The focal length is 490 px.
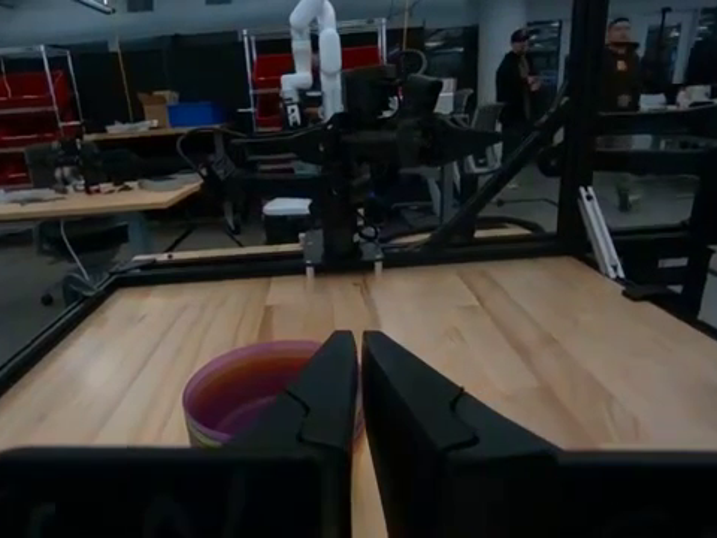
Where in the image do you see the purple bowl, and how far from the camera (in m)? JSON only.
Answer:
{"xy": [251, 392], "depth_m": 0.365}

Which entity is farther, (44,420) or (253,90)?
(253,90)

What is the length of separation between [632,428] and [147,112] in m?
5.35

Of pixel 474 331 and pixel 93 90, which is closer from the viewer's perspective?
pixel 474 331

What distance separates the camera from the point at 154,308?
65.6cm

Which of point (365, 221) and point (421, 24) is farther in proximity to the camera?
point (421, 24)

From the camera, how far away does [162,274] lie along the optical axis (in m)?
0.79

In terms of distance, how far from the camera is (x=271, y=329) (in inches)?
22.95

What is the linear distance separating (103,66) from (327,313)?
18.409 ft

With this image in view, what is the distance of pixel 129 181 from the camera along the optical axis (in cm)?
279.2

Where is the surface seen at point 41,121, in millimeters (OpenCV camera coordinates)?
(-3384, -1571, 4886)

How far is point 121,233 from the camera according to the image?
3.06m

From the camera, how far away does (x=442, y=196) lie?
286.7cm

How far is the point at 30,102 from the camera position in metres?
4.81

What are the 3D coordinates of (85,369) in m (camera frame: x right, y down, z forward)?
(-0.285, 0.106, 0.482)

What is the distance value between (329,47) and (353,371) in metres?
2.49

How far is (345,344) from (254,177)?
0.71 m

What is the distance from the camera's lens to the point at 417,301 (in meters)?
0.64
